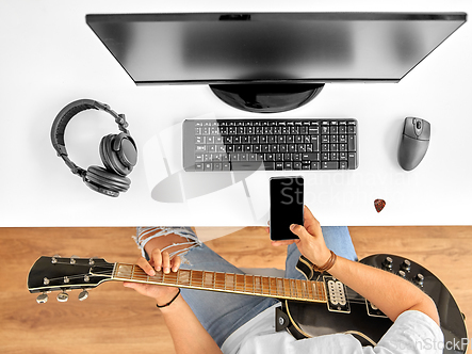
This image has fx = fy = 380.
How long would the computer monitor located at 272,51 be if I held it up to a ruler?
0.55m
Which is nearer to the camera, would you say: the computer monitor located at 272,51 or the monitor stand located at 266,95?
the computer monitor
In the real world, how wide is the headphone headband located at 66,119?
0.13m
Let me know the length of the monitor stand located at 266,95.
0.22m
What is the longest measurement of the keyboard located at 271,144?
0.37m
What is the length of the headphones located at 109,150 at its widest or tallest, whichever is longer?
0.20m
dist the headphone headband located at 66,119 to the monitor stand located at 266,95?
0.41m
